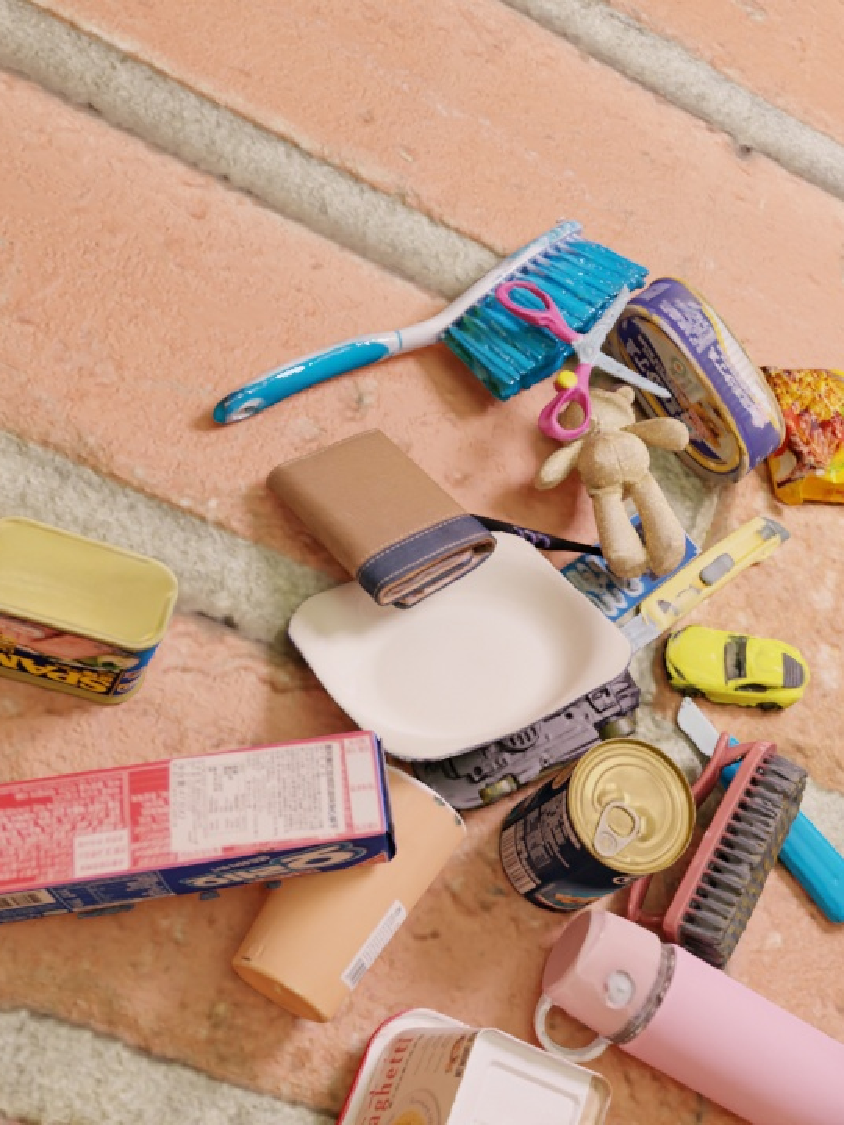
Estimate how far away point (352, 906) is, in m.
0.716
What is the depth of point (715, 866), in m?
0.843
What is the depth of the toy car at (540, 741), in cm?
85.8
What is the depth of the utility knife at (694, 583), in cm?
97.9
